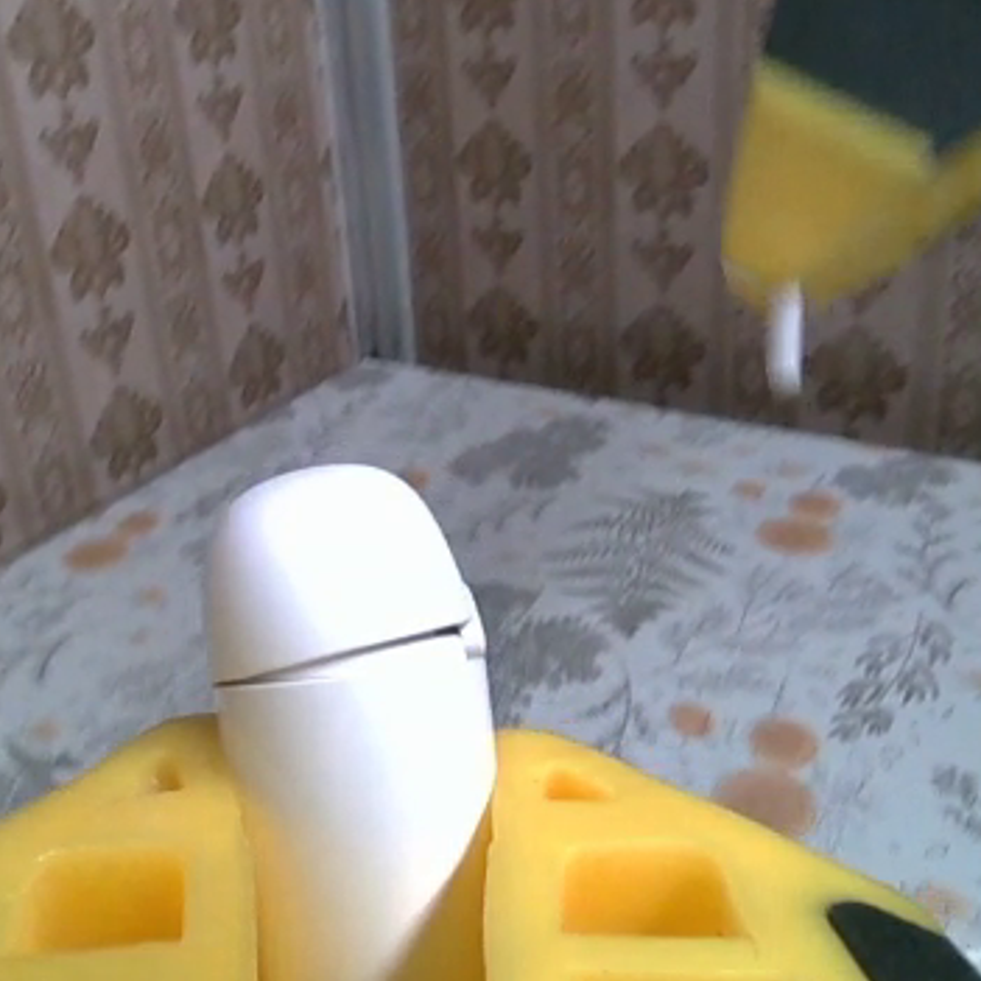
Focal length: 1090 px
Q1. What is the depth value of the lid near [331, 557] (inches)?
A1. 3.0

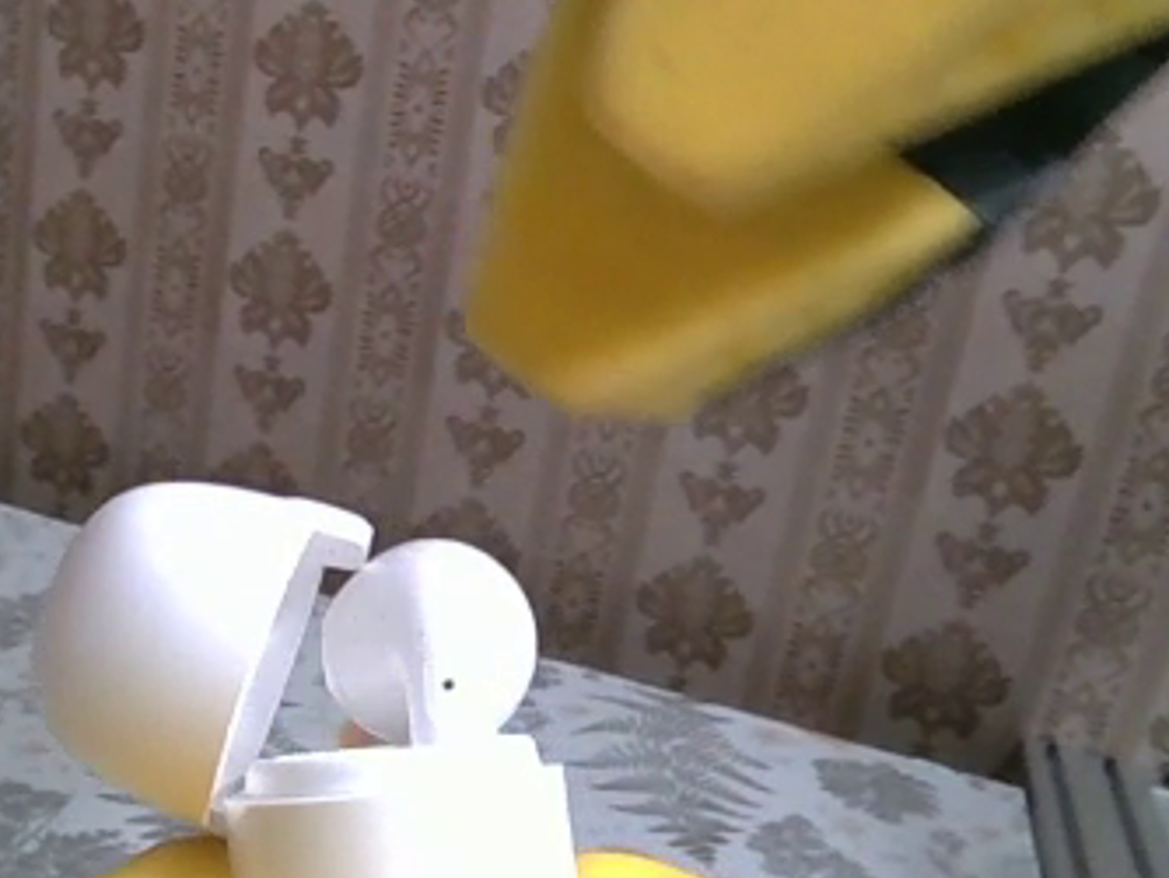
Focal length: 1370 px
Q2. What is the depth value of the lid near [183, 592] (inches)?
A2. 3.1

